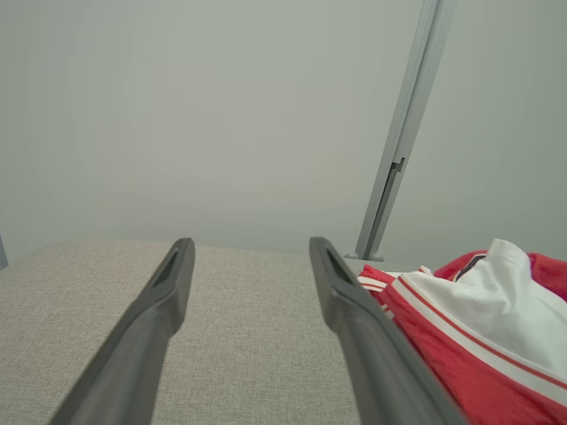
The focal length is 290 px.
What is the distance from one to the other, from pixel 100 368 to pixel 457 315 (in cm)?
28.0

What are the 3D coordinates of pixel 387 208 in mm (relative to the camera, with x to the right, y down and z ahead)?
(257, -10, 751)

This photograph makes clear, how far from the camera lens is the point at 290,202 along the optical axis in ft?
2.311

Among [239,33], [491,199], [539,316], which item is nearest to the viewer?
[539,316]

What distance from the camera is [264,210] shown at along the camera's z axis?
70.5 centimetres

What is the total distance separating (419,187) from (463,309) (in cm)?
53.2

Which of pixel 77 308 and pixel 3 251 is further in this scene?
pixel 3 251

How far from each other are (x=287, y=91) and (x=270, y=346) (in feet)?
1.667

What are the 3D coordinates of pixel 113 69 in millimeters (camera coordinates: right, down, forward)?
(-340, -287, 543)

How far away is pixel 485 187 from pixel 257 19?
2.168 ft

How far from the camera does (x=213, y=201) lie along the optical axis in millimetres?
679

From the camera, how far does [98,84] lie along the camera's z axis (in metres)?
0.549

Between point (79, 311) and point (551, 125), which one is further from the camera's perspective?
point (551, 125)

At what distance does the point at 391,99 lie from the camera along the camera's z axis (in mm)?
645

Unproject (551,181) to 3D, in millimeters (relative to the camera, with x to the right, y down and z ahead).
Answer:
(673, -78, 763)

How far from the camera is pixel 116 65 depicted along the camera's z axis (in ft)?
1.776

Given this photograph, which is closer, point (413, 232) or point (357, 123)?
point (357, 123)

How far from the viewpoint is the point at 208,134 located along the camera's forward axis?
0.620 metres

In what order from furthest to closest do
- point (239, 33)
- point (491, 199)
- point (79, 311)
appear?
point (491, 199)
point (239, 33)
point (79, 311)

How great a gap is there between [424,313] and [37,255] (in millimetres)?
482

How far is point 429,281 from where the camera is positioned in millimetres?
278

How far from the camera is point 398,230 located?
77.9 cm

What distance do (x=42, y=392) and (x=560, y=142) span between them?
1.039 meters
